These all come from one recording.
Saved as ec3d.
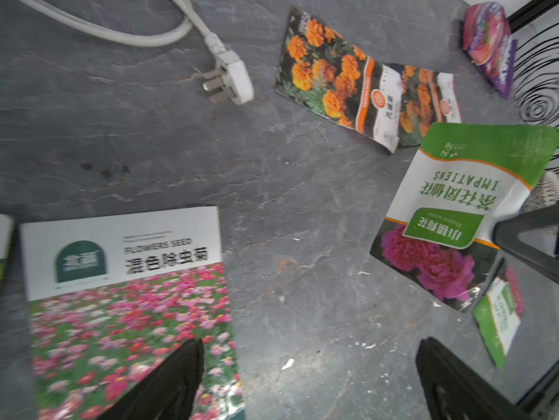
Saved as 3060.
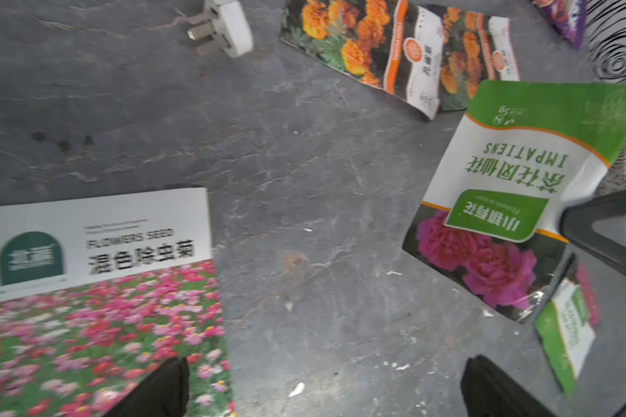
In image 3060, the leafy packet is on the right.
